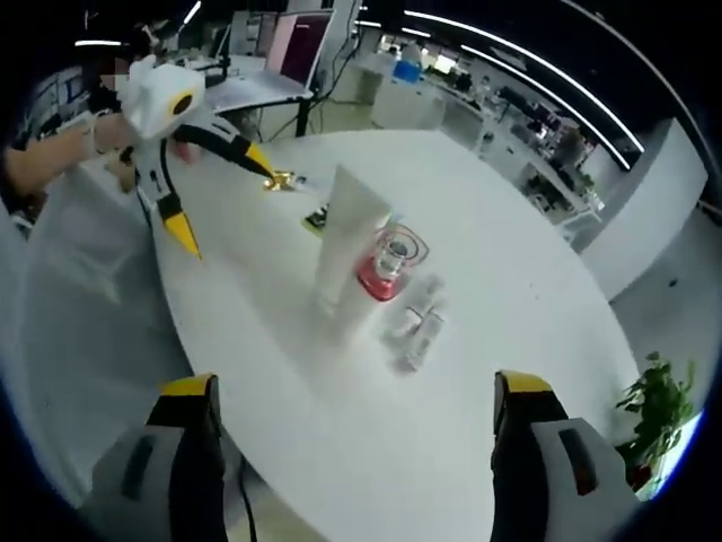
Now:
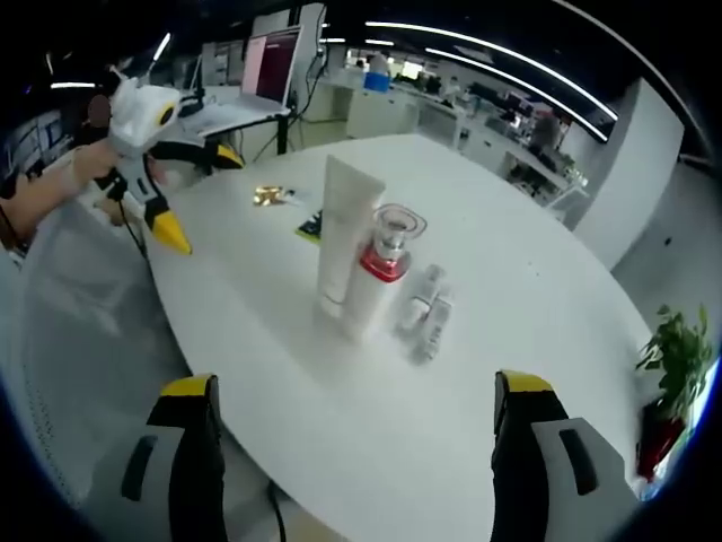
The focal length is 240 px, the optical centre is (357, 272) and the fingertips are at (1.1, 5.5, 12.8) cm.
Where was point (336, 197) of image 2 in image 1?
[342, 208]
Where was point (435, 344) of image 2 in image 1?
[421, 357]
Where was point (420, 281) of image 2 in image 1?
[416, 293]
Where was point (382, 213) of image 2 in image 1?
[385, 235]
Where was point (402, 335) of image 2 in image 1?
[390, 344]
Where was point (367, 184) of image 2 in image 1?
[372, 203]
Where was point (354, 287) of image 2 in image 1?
[349, 296]
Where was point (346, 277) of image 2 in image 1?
[343, 283]
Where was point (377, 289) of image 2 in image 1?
[370, 304]
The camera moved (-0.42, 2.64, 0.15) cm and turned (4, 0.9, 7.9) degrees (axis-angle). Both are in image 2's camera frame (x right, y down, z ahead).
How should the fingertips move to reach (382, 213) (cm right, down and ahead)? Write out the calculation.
Match in image 1: (385, 235)
Lens distortion: small
With the camera's turn undone = (385, 235) rotated by (-4, -0.9, -7.9) degrees = (377, 249)
Disparity in y = 249 - 213 = 36 px
Pixels from centre = 249 - 272 = -23 px
Depth = (focal length * move down - pixels from centre * move ahead) / disparity = (240 * 2.64 - (-23) * 0.15) / 36 = (633.6 - (-3.45)) / 36 = 637.05 / 36 = 17.7 cm
Right of the camera ~ 2.0 cm
Down from the camera ~ -4.4 cm
Offset = (right, down, depth) - fingertips = (2.0, -4.4, 17.7) - (1.1, 5.5, 12.8) = (0.9, -9.9, 4.9) cm
Between the fingers? no
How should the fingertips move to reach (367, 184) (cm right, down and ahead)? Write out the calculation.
Match in image 1: (372, 203)
Lens distortion: small
With the camera's turn undone = (372, 203) rotated by (-4, -0.9, -7.9) degrees = (360, 220)
Disparity in y = 220 - 184 = 36 px
Pixels from centre = 220 - 272 = -52 px
Depth = (focal length * move down - pixels from centre * move ahead) / disparity = (240 * 2.64 - (-52) * 0.15) / 36 = (633.6 - (-7.8)) / 36 = 641.4 / 36 = 17.8 cm
Right of the camera ~ 0.8 cm
Down from the camera ~ -6.8 cm
Offset = (right, down, depth) - fingertips = (0.8, -6.8, 17.8) - (1.1, 5.5, 12.8) = (-0.3, -12.3, 5.0) cm
Between the fingers? no
